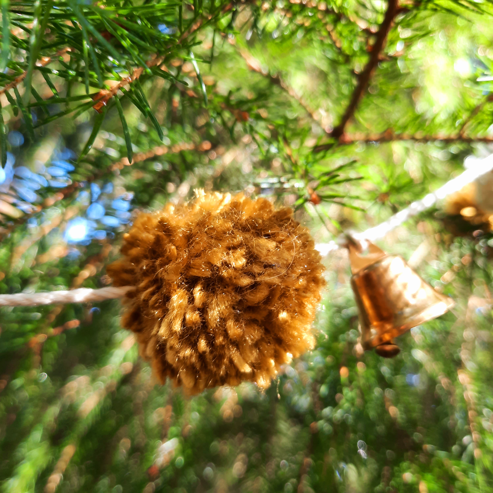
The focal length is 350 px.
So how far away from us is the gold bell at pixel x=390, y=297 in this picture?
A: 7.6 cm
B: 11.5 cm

A: 7.6 cm

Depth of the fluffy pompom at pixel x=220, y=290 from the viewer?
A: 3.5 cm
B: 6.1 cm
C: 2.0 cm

B: 6.1 cm

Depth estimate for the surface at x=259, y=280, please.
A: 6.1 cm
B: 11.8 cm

A: 6.1 cm

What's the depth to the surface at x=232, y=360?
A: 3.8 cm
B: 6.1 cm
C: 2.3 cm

B: 6.1 cm

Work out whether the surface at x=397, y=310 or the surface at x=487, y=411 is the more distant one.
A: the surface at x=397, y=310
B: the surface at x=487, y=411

B: the surface at x=487, y=411

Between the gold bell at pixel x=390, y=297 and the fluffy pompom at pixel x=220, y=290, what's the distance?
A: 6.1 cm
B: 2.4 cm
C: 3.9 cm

C: 3.9 cm

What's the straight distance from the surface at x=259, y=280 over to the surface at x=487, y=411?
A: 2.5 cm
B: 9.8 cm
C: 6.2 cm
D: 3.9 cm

B: 9.8 cm

